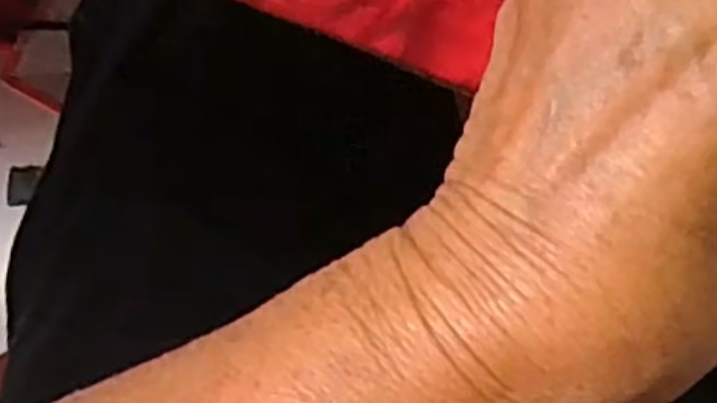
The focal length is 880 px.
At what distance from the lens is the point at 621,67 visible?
14.4 cm

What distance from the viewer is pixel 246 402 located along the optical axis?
16.2 centimetres

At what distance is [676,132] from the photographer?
5.50 inches

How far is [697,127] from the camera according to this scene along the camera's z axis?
13.8 cm

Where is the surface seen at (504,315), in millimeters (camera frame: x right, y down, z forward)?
(26, 20, 150)

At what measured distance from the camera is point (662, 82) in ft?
0.461

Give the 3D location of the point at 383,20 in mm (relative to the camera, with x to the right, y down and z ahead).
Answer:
(8, -49, 238)

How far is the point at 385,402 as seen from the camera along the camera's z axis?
0.154 metres

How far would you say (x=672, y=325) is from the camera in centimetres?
14.7

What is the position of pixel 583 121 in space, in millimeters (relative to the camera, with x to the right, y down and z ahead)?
(39, -14, 149)

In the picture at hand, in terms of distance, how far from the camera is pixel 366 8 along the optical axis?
239mm

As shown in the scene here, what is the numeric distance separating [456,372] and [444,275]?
0.018m

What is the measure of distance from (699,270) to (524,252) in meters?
0.031

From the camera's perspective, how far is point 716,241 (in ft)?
0.472
